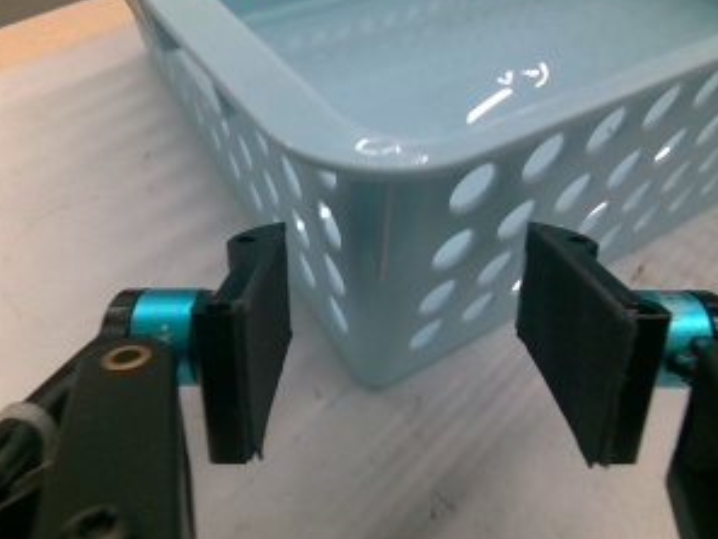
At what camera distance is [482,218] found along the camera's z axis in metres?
0.10

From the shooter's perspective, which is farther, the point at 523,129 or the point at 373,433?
the point at 373,433

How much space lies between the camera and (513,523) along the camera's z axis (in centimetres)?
11.7

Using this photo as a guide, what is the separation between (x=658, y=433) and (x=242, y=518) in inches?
3.73

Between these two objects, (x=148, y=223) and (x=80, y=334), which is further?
(x=148, y=223)

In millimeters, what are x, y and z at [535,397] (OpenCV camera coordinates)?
(46, 33, 136)

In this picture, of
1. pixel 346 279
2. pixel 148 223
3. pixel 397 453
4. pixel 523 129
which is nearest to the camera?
pixel 523 129

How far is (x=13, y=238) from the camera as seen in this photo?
16.4 cm

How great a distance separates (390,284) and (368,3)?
0.20 meters

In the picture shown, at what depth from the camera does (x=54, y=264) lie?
158 mm

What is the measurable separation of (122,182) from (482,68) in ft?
0.50

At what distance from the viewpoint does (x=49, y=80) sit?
0.22 meters

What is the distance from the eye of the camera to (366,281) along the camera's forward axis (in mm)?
107

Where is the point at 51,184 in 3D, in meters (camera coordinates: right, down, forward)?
(-0.106, -0.029, 0.179)

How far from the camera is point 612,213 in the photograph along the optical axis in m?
0.14

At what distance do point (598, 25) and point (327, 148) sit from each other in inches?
9.28

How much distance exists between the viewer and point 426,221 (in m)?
0.09

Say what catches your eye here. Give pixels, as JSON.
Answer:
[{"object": "basket", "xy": [247, 85]}]
